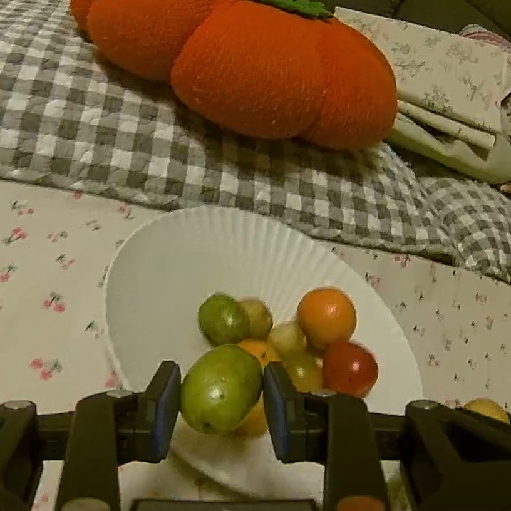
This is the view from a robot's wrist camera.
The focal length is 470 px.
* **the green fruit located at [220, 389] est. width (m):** 0.024
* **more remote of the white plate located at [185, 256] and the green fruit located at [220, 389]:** white plate
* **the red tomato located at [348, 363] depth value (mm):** 266
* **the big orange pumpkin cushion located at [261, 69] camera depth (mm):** 345
